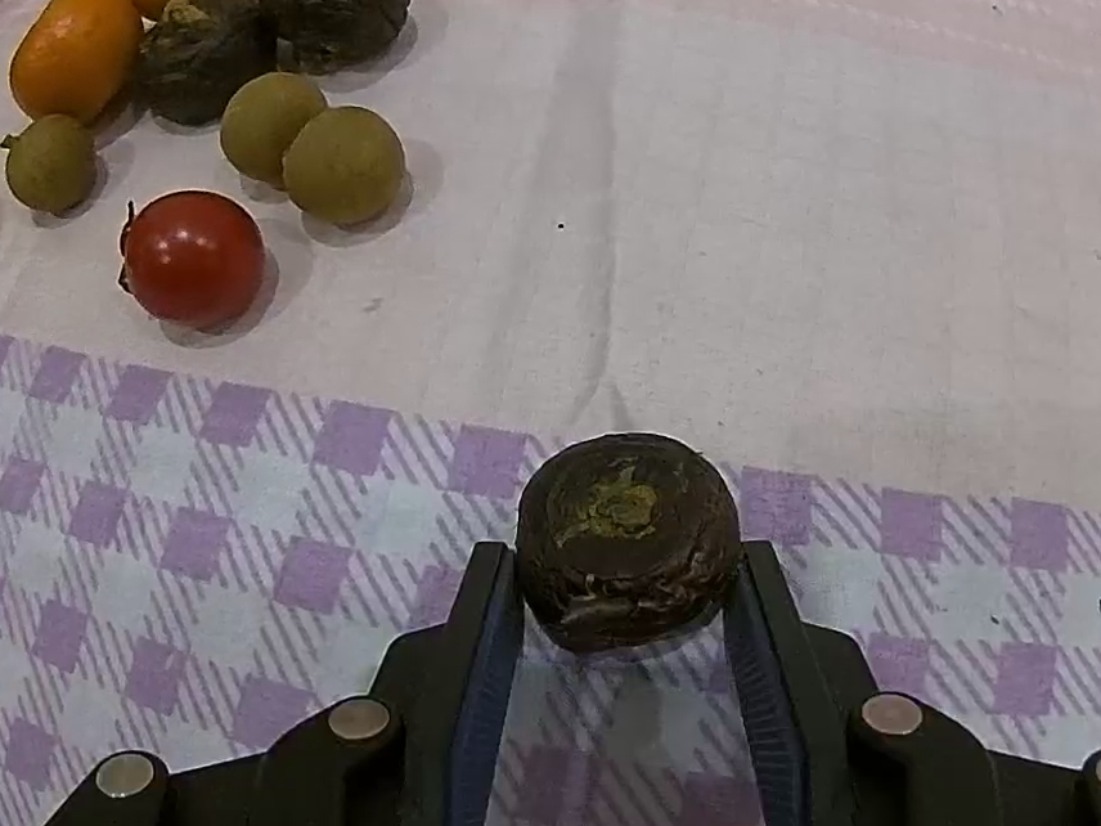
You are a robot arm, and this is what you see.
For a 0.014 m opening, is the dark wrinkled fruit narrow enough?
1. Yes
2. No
2
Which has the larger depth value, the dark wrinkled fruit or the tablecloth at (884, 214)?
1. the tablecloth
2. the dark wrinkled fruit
1
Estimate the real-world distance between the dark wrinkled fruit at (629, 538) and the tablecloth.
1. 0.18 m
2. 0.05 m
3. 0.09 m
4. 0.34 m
3
